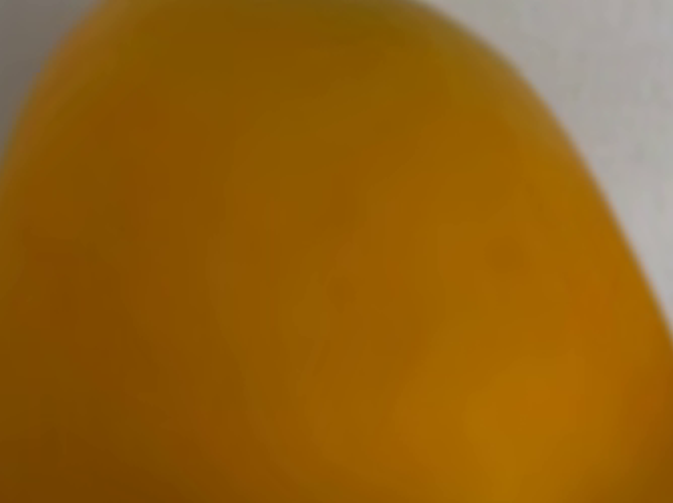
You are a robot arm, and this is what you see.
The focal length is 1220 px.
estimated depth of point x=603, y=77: 12.3 cm
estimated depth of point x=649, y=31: 12.2 cm
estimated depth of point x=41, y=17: 11.1 cm
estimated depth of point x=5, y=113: 11.3 cm
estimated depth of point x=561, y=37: 12.1 cm
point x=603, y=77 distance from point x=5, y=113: 5.8 cm
